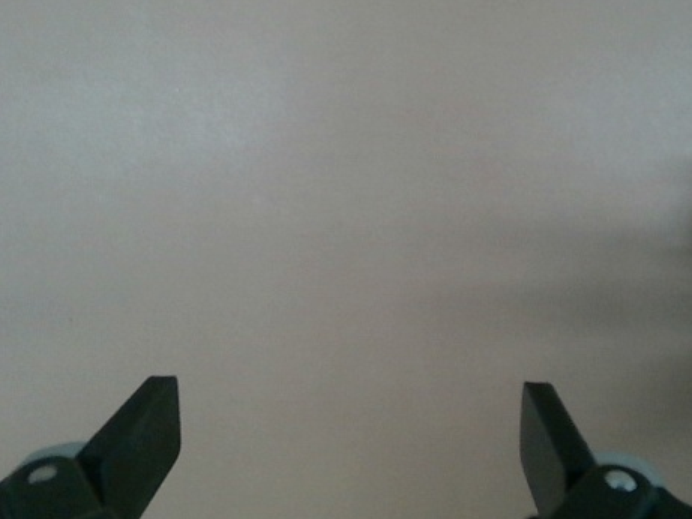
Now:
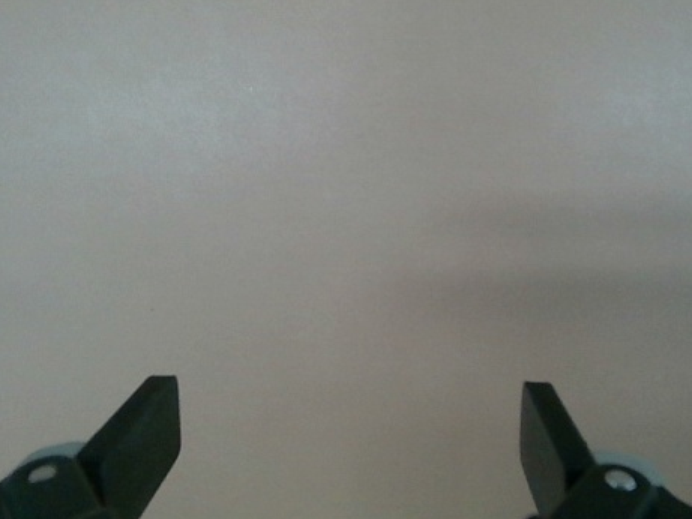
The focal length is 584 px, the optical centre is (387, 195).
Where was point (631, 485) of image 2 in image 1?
on the gripper
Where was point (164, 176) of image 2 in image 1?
[85, 180]
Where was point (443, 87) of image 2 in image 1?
[378, 91]
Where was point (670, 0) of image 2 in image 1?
[614, 4]
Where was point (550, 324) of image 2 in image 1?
[488, 339]
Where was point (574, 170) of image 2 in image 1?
[514, 178]
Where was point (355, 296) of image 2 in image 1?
[284, 307]
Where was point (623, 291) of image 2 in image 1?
[565, 305]
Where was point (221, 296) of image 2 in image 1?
[144, 306]
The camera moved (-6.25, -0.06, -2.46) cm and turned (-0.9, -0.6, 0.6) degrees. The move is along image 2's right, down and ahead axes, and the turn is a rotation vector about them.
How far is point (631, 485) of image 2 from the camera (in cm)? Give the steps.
Same point in image 1: it moves with the camera, so can't triangulate
Depth by eye ≈ 10.2 cm
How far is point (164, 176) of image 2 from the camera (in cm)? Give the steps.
Same point in image 1: (85, 180)
Lens distortion: small
Corrected for the turn = (85, 180) rotated by (0.9, 0.6, -0.6) degrees = (92, 174)
Disparity in x = 92 − 164 = -72 px
Pixels from centre = 92 − 387 = -295 px
Depth = (focal length × move right − pixels from centre × move ahead) ÷ disparity = (584 × (-6.25) − (-295) × (-2.46)) ÷ (-72) = (-3650 − 725.7) ÷ (-72) = -4375.7 ÷ (-72) = 60.8 cm
